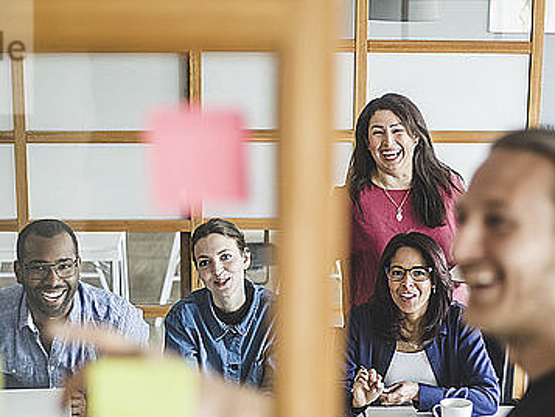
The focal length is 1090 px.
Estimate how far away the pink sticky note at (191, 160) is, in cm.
63.1
